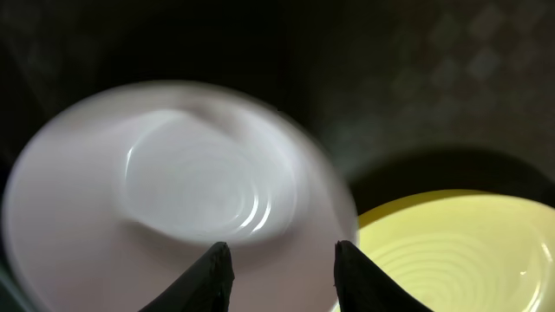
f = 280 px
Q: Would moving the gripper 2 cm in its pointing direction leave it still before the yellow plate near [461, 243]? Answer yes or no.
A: Yes
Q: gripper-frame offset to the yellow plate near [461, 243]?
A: 10.5 cm to the right, 4.2 cm down, 5.1 cm forward
